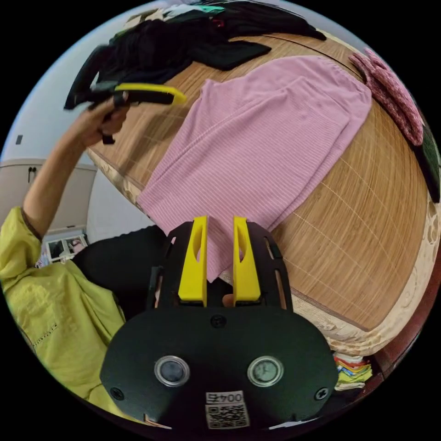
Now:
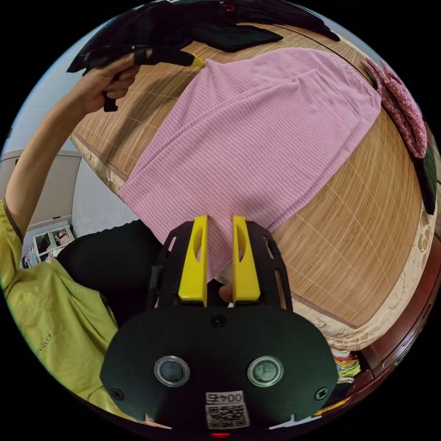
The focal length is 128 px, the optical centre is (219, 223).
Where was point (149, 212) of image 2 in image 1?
[163, 217]
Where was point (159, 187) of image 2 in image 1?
[172, 195]
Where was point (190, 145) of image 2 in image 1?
[197, 159]
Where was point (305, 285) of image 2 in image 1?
[309, 284]
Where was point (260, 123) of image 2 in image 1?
[255, 135]
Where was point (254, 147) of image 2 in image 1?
[251, 156]
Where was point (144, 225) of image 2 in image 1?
[159, 229]
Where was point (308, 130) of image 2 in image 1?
[299, 135]
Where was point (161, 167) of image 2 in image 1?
[173, 177]
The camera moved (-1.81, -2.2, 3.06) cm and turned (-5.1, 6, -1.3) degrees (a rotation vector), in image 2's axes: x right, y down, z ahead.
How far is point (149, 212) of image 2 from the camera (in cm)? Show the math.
Match in image 1: (163, 217)
Lens distortion: too large to triangulate
Depth ≈ 23.9 cm
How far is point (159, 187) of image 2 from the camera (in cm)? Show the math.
Match in image 1: (172, 195)
Lens distortion: too large to triangulate
Depth ≈ 23.0 cm
